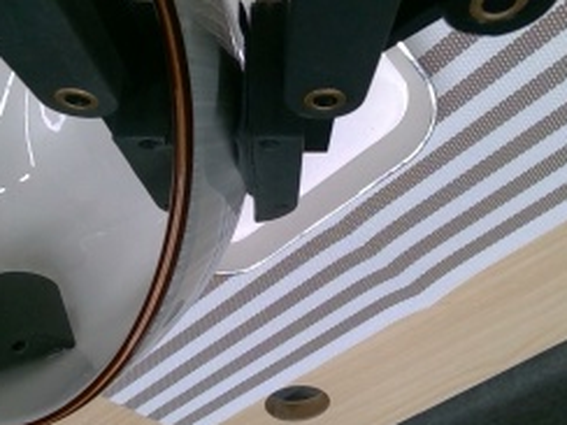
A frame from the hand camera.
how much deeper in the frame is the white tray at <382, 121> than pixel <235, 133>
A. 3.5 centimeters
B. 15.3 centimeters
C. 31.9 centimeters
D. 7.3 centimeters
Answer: B
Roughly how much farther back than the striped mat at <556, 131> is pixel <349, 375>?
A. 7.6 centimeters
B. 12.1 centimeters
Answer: B
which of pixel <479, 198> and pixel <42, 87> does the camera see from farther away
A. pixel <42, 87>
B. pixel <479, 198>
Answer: B
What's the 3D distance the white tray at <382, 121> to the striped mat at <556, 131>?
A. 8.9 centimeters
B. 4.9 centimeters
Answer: A
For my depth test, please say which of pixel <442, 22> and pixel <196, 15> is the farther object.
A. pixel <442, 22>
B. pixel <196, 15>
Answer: A
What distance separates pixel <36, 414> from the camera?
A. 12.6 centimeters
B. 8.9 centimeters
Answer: B
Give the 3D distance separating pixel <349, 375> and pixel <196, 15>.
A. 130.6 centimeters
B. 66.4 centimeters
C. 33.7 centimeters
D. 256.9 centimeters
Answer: C
